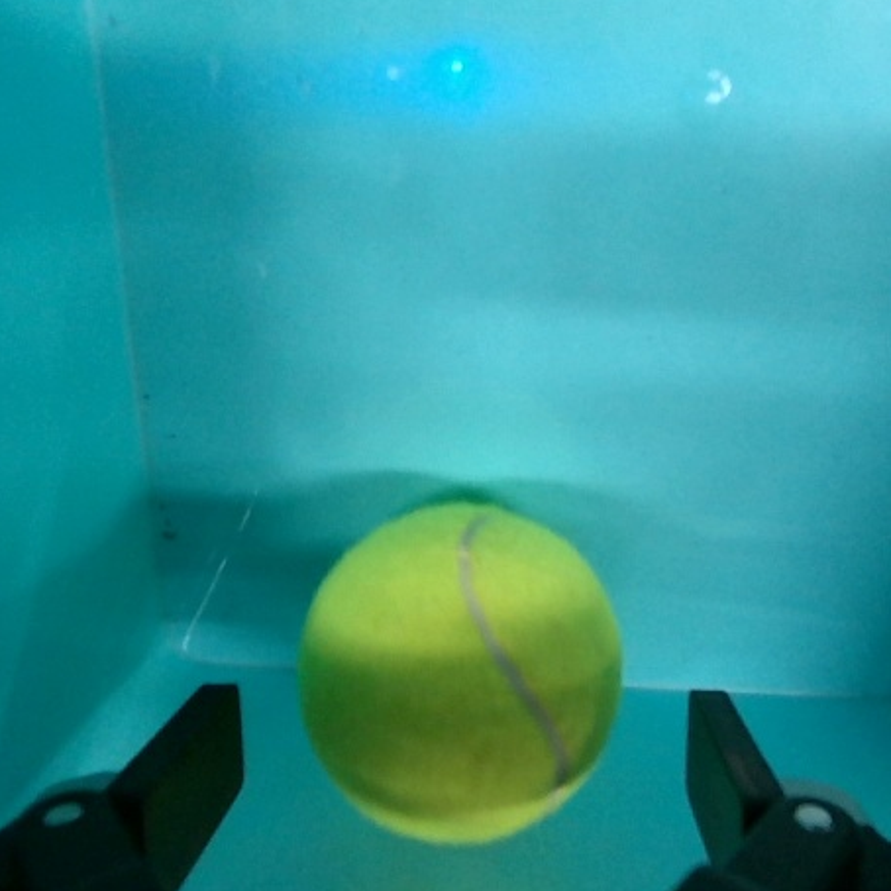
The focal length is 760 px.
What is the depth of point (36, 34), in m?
0.13
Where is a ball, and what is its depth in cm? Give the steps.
Pixel: (462, 650)
Edges: (460, 503), (460, 842)
Apparent span = 842 − 503 = 339 px
Actual span ≈ 7.2 cm
Distance from the camera = focal length × actual span / apparent span = 760 × 7.2 / 339 = 16.1 cm
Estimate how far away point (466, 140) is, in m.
0.15
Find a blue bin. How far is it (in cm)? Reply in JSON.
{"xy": [727, 263], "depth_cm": 16.4}
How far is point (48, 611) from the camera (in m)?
0.15
